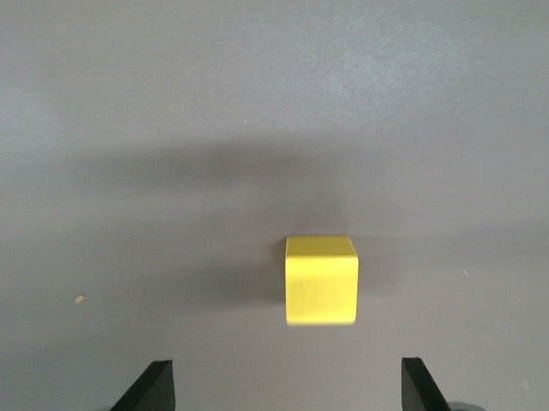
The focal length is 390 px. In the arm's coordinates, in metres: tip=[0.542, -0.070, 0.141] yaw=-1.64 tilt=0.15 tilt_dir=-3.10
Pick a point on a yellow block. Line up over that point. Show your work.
Yellow block: pixel (321, 263)
Spot straight below the gripper: (292, 280)
Offset right in the image ≈ 0.019 m
Offset up in the image ≈ 0.010 m
Image right, in the arm's axes = (cos(yaw), sin(yaw)) = (cos(-1.64), sin(-1.64)) = (-0.069, -0.998)
Image up, in the arm's axes = (-sin(yaw), cos(yaw)) = (0.998, -0.069)
Move = offset right * image right + offset up * image up = 0.019 * (-0.069, -0.998) + 0.010 * (0.998, -0.069) = (0.009, -0.020) m
Goal = tip + move = (0.542, -0.070) + (0.009, -0.020) = (0.551, -0.090) m
Distance to move = sqrt(0.009^2 + (-0.020)^2) = 0.022 m
Lined up before moving (within 0.02 m)? 0.022 >= 0.02, so no
